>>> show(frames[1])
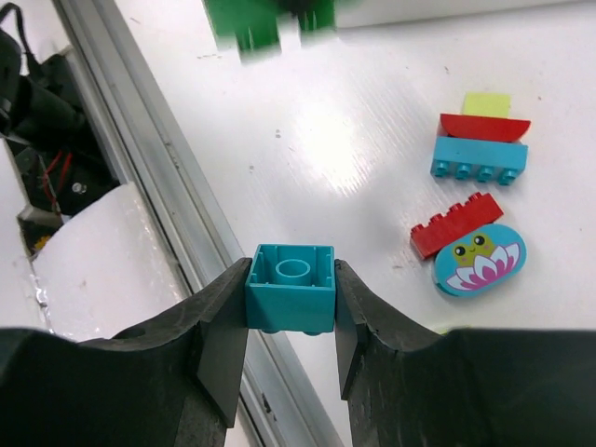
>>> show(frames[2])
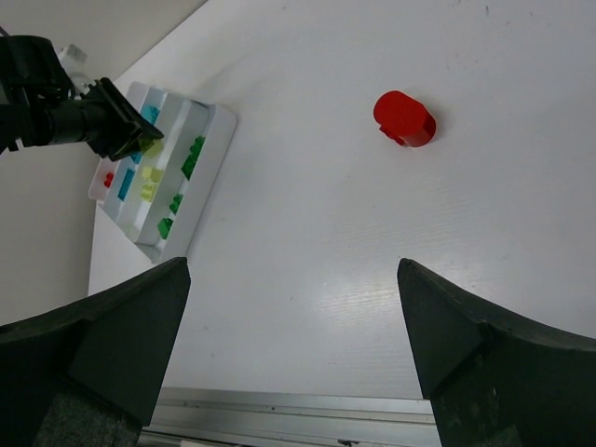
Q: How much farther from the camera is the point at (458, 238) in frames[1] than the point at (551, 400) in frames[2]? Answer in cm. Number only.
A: 20.2
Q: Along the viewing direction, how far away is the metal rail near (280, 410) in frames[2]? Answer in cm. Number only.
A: 43.2
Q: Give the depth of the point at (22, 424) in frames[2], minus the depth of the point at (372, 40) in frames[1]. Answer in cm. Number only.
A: -27.5
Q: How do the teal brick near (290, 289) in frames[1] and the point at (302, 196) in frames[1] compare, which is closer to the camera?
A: teal brick near (290, 289) in frames[1]
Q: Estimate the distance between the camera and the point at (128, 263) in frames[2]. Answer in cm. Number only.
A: 69.3
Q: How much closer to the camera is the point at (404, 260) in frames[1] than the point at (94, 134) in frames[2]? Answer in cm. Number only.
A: 19.7
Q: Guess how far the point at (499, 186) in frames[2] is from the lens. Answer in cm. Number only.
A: 33.1
